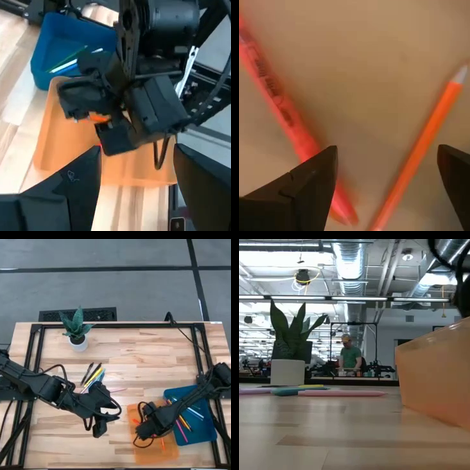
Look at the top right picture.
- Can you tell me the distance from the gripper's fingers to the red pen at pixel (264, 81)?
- 2.9 inches
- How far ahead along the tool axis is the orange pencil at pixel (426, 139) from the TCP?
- 0.7 inches
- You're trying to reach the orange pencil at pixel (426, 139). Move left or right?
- Right
